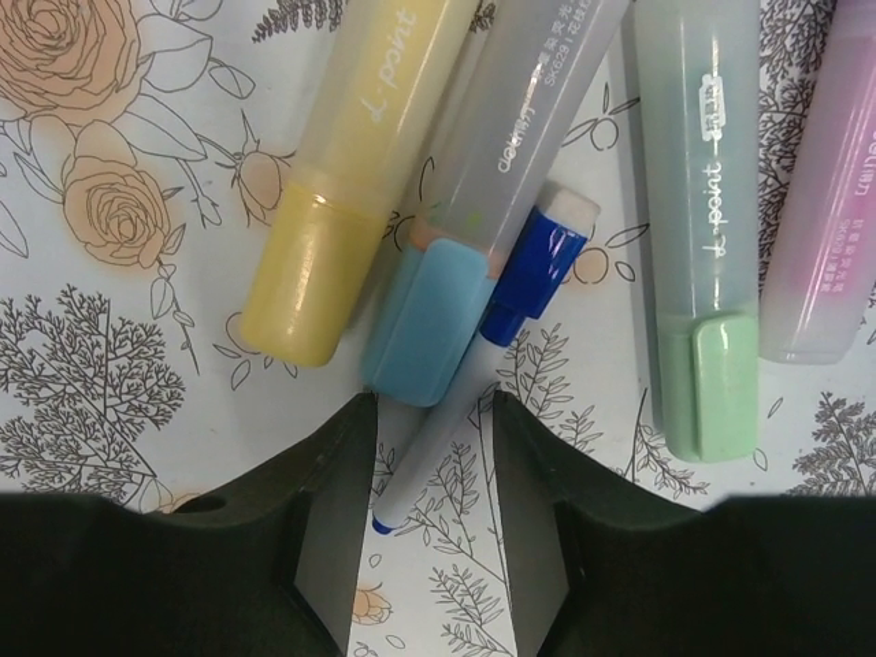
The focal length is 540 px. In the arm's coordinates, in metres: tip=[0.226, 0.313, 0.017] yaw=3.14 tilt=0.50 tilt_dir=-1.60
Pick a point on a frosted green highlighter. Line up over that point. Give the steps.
Frosted green highlighter: pixel (698, 47)
Where the gripper would land: (433, 403)
Gap right in the image ~ 0.055 m
Gap up in the image ~ 0.087 m
Image right, in the arm's axes = (cos(yaw), sin(yaw)) = (cos(3.14), sin(3.14)) = (-1.000, 0.002)
Image up, in the arm's axes = (-sin(yaw), cos(yaw)) = (-0.002, -1.000)
Move = gap right * image right + gap up * image up = 0.055 * (-1.000, 0.002) + 0.087 * (-0.002, -1.000) = (-0.055, -0.087) m
Target = tip + move = (0.226, 0.313) + (-0.055, -0.087) = (0.171, 0.226) m
Length of the move = sqrt((-0.055)**2 + (-0.087)**2) = 0.103 m
Already lined up (within 0.02 m)? 0.103 >= 0.02, so no
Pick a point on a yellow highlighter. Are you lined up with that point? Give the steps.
Yellow highlighter: pixel (397, 47)
Where the gripper would land: (433, 403)
Gap right in the image ~ -0.007 m
Gap up in the image ~ 0.087 m
Image right, in the arm's axes = (cos(yaw), sin(yaw)) = (cos(3.14), sin(3.14)) = (-1.000, 0.002)
Image up, in the arm's axes = (-sin(yaw), cos(yaw)) = (-0.002, -1.000)
Move = gap right * image right + gap up * image up = -0.007 * (-1.000, 0.002) + 0.087 * (-0.002, -1.000) = (0.007, -0.087) m
Target = tip + move = (0.226, 0.313) + (0.007, -0.087) = (0.233, 0.226) m
Length of the move = sqrt(0.007**2 + (-0.087)**2) = 0.087 m
Lined up (within 0.02 m)? 0.087 >= 0.02, so no
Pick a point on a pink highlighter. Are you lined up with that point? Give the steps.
Pink highlighter: pixel (823, 267)
Where the gripper would land: (433, 403)
Gap right in the image ~ 0.091 m
Gap up in the image ~ 0.042 m
Image right, in the arm's axes = (cos(yaw), sin(yaw)) = (cos(3.14), sin(3.14)) = (-1.000, 0.002)
Image up, in the arm's axes = (-sin(yaw), cos(yaw)) = (-0.002, -1.000)
Move = gap right * image right + gap up * image up = 0.091 * (-1.000, 0.002) + 0.042 * (-0.002, -1.000) = (-0.091, -0.042) m
Target = tip + move = (0.226, 0.313) + (-0.091, -0.042) = (0.135, 0.271) m
Length of the move = sqrt((-0.091)**2 + (-0.042)**2) = 0.100 m
Lined up (within 0.02 m)? 0.100 >= 0.02, so no
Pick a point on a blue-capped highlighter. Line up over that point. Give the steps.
Blue-capped highlighter: pixel (545, 47)
Where the gripper would land: (433, 403)
Gap right in the image ~ 0.023 m
Gap up in the image ~ 0.087 m
Image right, in the arm's axes = (cos(yaw), sin(yaw)) = (cos(3.14), sin(3.14)) = (-1.000, 0.002)
Image up, in the arm's axes = (-sin(yaw), cos(yaw)) = (-0.002, -1.000)
Move = gap right * image right + gap up * image up = 0.023 * (-1.000, 0.002) + 0.087 * (-0.002, -1.000) = (-0.023, -0.087) m
Target = tip + move = (0.226, 0.313) + (-0.023, -0.087) = (0.203, 0.226) m
Length of the move = sqrt((-0.023)**2 + (-0.087)**2) = 0.090 m
Already lined up (within 0.02 m)? 0.090 >= 0.02, so no
